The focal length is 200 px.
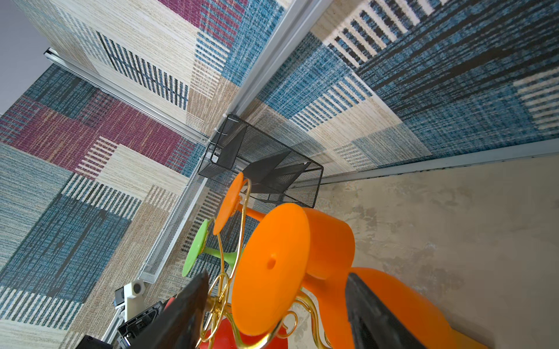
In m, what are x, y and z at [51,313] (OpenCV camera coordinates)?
(-0.663, 0.389, 0.578)

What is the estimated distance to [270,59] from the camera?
283 mm

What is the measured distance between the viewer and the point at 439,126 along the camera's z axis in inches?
14.05

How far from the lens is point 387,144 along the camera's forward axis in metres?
0.450

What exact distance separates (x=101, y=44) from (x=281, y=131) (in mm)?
498

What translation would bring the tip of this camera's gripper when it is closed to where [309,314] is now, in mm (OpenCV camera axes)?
(84, 286, 403)

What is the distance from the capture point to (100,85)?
69.1 centimetres

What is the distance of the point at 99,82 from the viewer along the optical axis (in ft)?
2.255

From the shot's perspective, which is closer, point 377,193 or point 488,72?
point 488,72

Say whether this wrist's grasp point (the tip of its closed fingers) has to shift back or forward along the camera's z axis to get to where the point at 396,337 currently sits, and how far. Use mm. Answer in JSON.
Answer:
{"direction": "back", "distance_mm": 35}

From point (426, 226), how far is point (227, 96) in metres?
0.517

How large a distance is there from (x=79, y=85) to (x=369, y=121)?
92.8 cm

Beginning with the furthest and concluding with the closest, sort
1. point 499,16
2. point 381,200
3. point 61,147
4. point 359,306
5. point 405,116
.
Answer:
point 61,147 > point 381,200 > point 405,116 > point 499,16 > point 359,306

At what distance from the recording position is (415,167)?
1.467 feet

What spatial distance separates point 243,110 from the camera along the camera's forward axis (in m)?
0.433

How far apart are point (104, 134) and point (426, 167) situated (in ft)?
3.187

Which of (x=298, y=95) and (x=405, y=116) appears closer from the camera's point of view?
(x=405, y=116)

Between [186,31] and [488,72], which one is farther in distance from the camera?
[186,31]

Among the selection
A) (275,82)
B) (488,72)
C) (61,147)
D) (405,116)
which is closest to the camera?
(488,72)

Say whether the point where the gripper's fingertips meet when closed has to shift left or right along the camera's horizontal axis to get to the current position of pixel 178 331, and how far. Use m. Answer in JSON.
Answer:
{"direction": "left", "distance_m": 0.032}

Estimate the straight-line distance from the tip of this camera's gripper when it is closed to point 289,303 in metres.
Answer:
0.020

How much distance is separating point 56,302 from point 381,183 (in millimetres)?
982

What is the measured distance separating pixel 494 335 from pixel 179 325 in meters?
0.383

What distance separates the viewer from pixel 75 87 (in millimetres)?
669

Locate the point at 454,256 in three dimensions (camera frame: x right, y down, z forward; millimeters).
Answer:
(282, 126, 311)

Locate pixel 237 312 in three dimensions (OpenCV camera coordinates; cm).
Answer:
(-2.7, 9.0, 13.4)

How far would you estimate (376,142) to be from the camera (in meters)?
0.463
